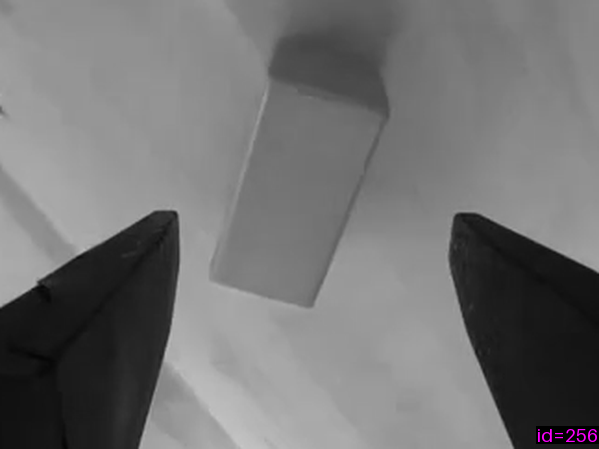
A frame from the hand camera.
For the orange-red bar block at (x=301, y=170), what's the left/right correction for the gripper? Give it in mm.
3mm to the left
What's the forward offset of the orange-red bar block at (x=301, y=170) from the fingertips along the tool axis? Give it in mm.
35mm
